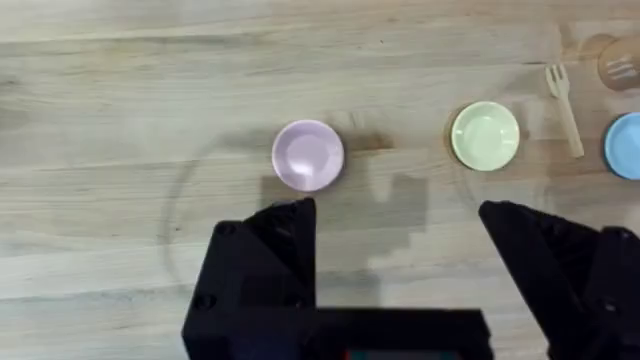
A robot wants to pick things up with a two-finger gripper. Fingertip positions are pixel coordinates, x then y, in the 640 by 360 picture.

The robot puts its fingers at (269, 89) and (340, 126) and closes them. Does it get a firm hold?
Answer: No

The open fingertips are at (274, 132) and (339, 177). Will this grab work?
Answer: Yes

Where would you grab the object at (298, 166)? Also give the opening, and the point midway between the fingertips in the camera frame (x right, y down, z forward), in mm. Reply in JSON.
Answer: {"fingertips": [[279, 126], [334, 184]], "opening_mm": 90, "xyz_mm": [-11, -32, 410]}

